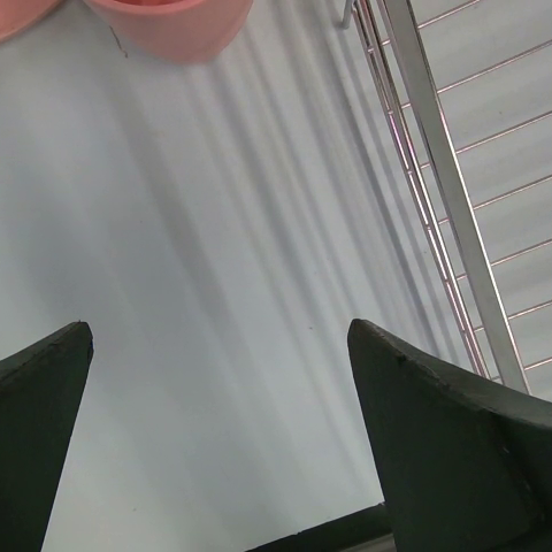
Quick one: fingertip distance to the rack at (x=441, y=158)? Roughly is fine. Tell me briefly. Something like 89 millimetres.
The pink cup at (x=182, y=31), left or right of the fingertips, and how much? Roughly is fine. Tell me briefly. Should be 13 millimetres left.
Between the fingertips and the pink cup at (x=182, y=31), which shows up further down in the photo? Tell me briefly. The fingertips are further down in the photo.
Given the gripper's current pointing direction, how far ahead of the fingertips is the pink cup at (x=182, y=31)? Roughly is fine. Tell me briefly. 88 millimetres.
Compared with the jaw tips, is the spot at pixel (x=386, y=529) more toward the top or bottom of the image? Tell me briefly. The spot at pixel (x=386, y=529) is nearer the bottom of the image than the jaw tips.
